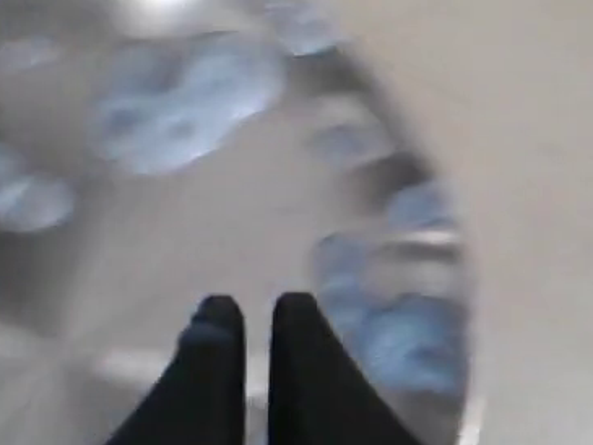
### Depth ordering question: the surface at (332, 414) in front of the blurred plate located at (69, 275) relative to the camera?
yes

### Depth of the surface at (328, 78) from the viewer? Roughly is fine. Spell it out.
seven inches

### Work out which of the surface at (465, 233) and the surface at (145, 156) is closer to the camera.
the surface at (145, 156)

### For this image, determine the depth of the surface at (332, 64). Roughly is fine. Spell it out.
seven inches

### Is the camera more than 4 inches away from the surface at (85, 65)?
yes

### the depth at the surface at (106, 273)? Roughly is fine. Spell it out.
seven inches

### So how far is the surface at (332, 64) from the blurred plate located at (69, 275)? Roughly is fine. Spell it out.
three inches

